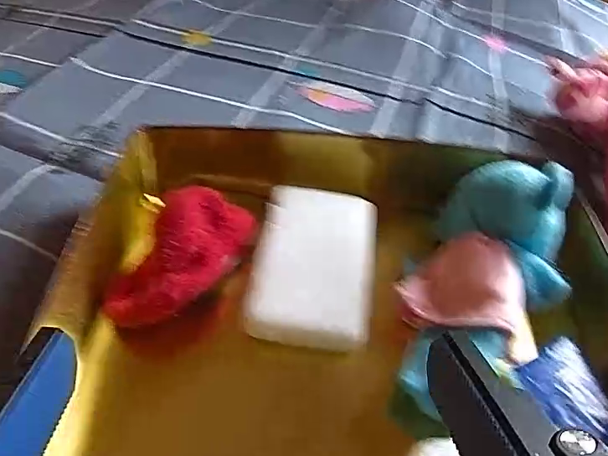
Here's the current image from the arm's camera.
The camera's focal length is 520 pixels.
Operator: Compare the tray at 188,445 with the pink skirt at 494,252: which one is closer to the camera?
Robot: The tray.
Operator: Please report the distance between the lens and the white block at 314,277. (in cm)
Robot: 25.0 centimetres.
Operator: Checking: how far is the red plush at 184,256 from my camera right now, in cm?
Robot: 24.8 centimetres.
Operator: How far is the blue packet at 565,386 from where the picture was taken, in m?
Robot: 0.189 metres.
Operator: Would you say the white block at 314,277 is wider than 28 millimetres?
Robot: Yes.
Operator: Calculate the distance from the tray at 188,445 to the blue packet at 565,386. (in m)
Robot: 0.171 metres.
